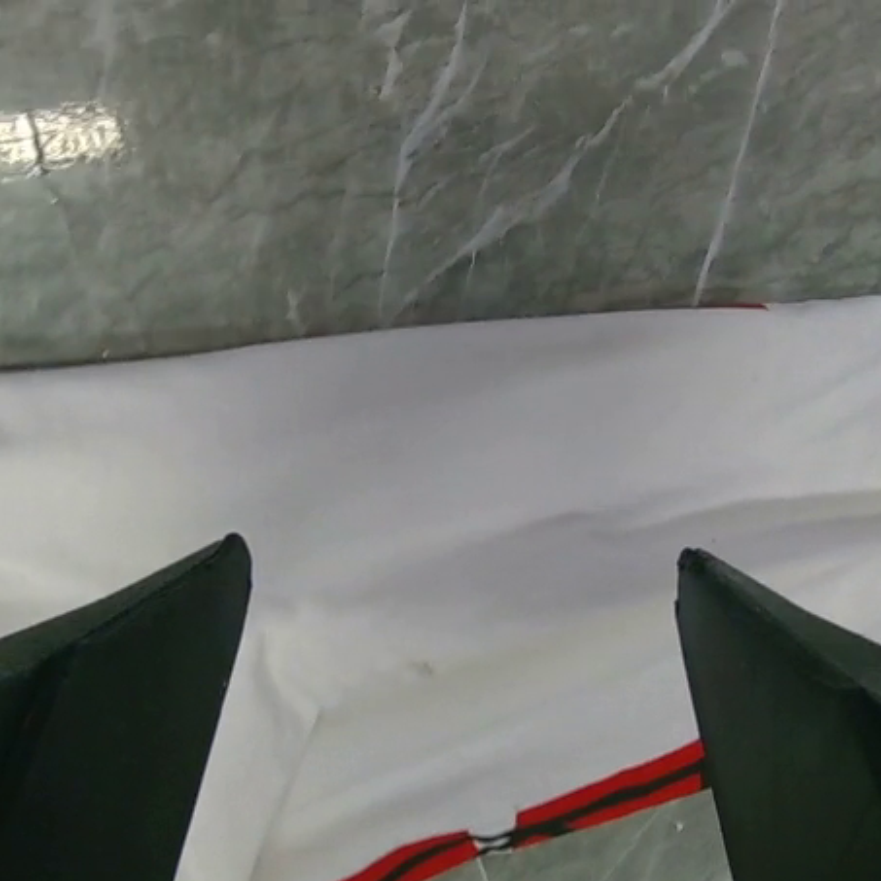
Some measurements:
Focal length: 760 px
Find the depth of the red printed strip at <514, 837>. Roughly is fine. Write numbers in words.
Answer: thirty-two centimetres
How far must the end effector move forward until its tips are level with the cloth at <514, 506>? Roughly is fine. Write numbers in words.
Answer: eight centimetres
